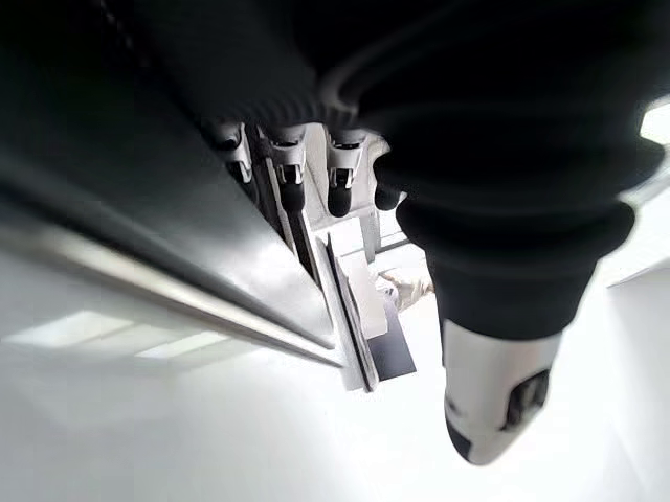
**Could you estimate how far the spot at <516, 328> is from the camera (meters)? Return JSON.**
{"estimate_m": 0.066}

**Measure the straight-line distance from the spot at <168, 215> to the spot at <458, 306>. [meters] Return JSON.**
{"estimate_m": 0.057}

**How much is the distance from the spot at <450, 300> to the spot at <516, 328> (meters)? Return JSON.**
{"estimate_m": 0.014}

**Find the depth of the spot at <450, 300>. [meters] Return JSON.**
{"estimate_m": 0.069}

**For the log: distance between the spot at <237, 270> and the spot at <177, 104> (meters)? Return JSON.**
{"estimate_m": 0.036}

**So how far away from us is the spot at <237, 270> in this picture (meters)? Return JSON.**
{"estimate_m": 0.071}

**What is the depth value of the spot at <177, 104> (meters)? Return JSON.**
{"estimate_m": 0.068}

